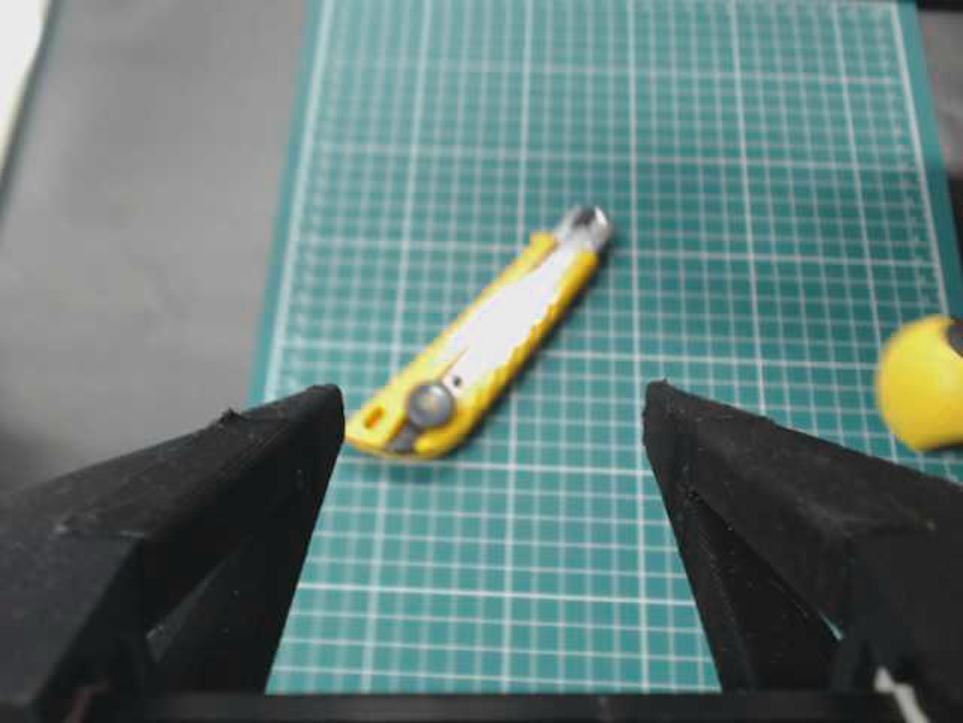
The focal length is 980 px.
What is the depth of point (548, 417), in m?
0.379
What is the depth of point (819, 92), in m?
0.438
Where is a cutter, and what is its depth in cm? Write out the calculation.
Location: (489, 332)
Opposite edges: (381, 456), (612, 227)
Span in pixels = sqrt((612 - 381)^2 + (456 - 227)^2) = 325 px
True span: about 13.4 cm
Depth = focal length * true span / span in pixels = 980 * 13.4 / 325 = 40.4 cm
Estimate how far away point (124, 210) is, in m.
0.417
